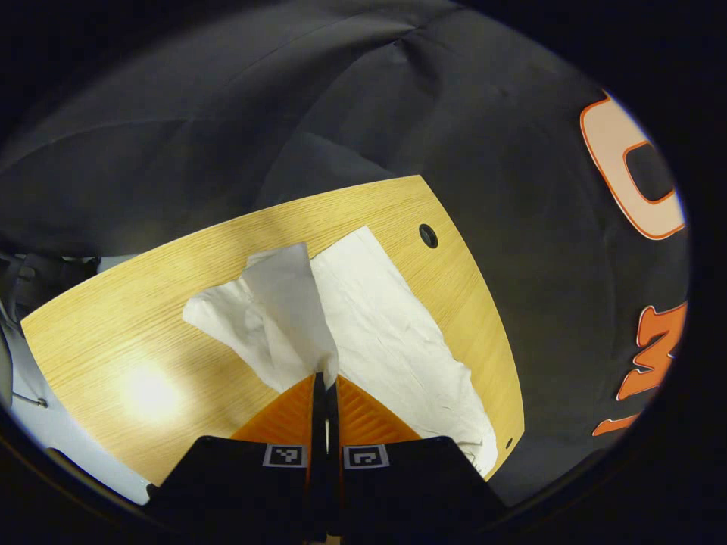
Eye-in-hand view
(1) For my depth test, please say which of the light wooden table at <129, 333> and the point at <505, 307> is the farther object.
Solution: The point at <505, 307>
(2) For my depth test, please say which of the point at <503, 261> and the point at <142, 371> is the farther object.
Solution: The point at <503, 261>
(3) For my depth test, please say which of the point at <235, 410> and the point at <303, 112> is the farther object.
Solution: The point at <303, 112>
